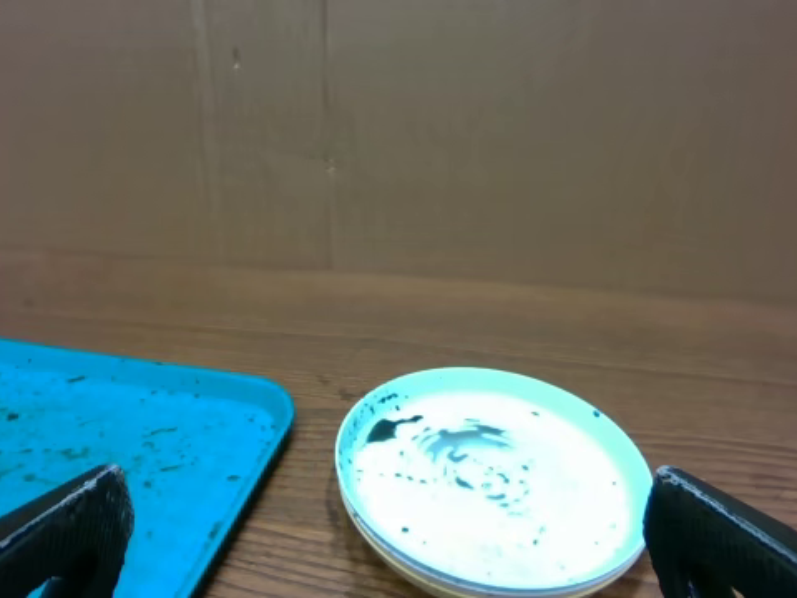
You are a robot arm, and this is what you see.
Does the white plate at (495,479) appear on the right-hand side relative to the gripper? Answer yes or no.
Yes
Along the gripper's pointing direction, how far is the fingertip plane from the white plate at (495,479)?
180 millimeters
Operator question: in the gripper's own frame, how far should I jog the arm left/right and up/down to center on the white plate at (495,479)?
66 millimeters right and 165 millimeters down
